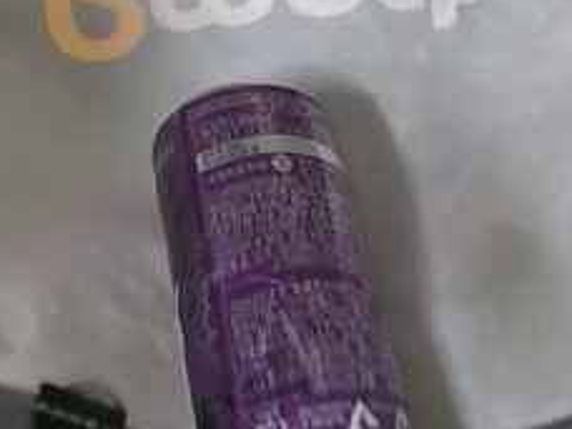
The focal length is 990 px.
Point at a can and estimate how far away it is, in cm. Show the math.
Location: (292, 344)
Edge pixels: (191, 396), (394, 363)
Span in the image = sqrt((394 - 191)^2 + (396 - 363)^2) = 206 px
Real span: about 5.2 cm
Distance from the camera = focal length * real span / span in the image = 990 * 5.2 / 206 = 25.0 cm
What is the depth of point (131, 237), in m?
0.296
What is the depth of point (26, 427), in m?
0.231
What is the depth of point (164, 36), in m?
0.352
